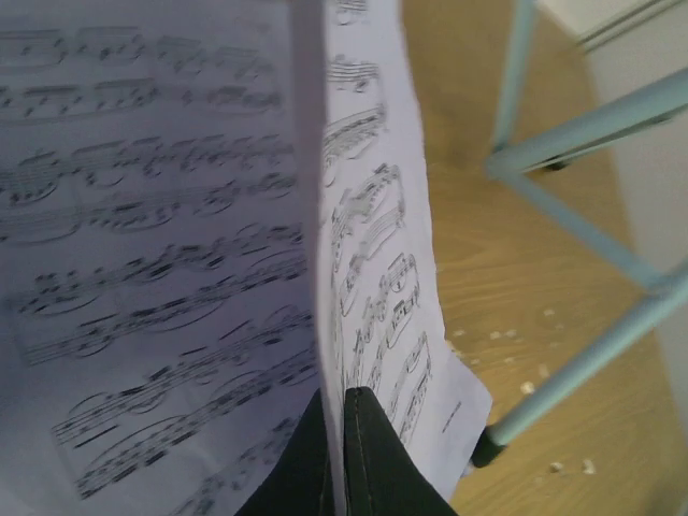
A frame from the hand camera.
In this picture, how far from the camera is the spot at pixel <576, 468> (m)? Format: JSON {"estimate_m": 0.381}
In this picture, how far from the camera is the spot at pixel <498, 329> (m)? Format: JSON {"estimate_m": 0.344}
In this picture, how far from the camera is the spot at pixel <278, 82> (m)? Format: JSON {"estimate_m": 0.246}
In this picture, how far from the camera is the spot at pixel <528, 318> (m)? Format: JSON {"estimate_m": 0.379}
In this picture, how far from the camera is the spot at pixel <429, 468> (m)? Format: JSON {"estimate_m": 0.220}
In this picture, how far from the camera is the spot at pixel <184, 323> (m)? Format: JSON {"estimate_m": 0.182}
